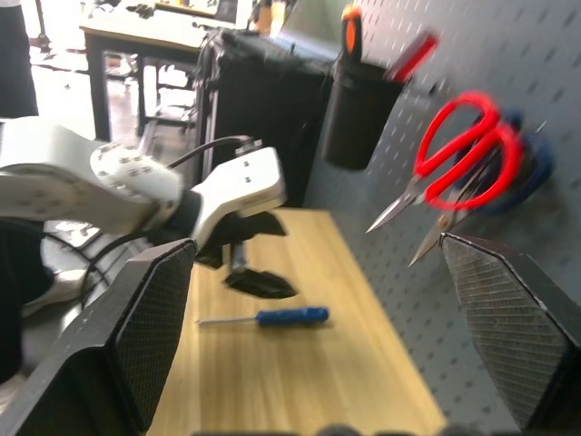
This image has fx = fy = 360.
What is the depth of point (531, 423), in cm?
6.8
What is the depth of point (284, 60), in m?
0.710
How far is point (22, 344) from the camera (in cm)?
87.4
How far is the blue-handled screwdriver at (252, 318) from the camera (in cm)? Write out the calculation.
Real size ≈ 14.7 cm
Endpoints: (200, 321), (328, 314)
Apparent size = √((328 − 200)² + (321 − 314)²) = 128 px
Distance = focal length × real size / apparent size = 360 × 14.7 / 128 = 41.3 cm
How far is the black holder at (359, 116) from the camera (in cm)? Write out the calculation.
Real size ≈ 6.6 cm
Endpoints: (327, 107), (384, 124)
Apparent size = √((384 − 327)² + (124 − 107)²) = 59 px
Distance = focal length × real size / apparent size = 360 × 6.6 / 59 = 40.3 cm
